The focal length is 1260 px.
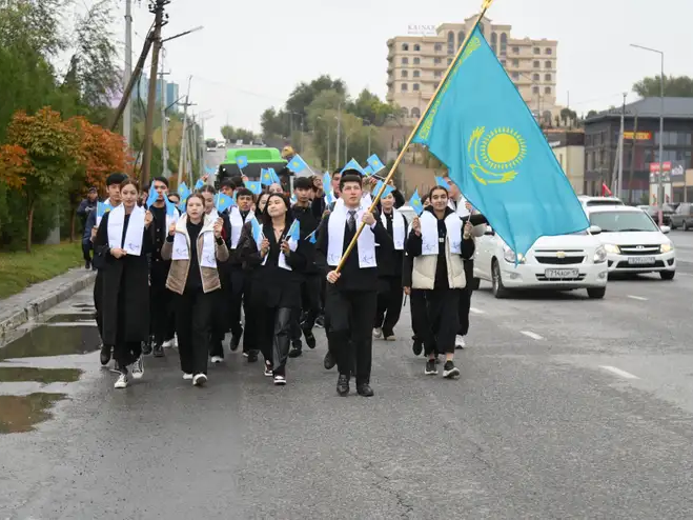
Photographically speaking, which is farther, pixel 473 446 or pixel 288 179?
pixel 288 179

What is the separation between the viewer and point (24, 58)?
38.0m

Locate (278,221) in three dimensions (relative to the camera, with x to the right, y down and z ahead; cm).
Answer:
(-64, -36, 1180)

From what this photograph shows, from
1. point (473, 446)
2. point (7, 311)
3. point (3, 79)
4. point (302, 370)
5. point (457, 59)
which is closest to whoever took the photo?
point (473, 446)

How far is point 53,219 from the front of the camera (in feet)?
122

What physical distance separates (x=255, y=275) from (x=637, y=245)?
629 inches

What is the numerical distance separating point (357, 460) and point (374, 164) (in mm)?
10546

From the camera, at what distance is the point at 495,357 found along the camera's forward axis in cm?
1330

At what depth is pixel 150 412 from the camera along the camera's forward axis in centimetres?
983

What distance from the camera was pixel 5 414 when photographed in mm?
9610

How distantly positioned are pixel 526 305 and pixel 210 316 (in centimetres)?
958

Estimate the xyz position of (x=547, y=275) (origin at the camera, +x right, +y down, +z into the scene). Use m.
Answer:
(3.40, 0.26, 21.35)

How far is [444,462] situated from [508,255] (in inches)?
550

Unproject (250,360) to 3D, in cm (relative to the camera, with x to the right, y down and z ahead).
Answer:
(-99, 104, 1308)

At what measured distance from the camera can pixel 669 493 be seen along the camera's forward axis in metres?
6.75

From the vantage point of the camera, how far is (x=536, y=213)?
1084 cm

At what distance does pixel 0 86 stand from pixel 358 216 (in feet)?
72.9

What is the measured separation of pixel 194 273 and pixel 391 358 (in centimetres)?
277

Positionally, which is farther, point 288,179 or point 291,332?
point 288,179

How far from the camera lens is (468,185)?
425 inches

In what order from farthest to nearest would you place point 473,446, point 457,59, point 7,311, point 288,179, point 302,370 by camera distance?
point 288,179 > point 7,311 > point 302,370 > point 457,59 > point 473,446

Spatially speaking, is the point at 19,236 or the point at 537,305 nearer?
the point at 537,305

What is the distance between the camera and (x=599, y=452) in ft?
26.1
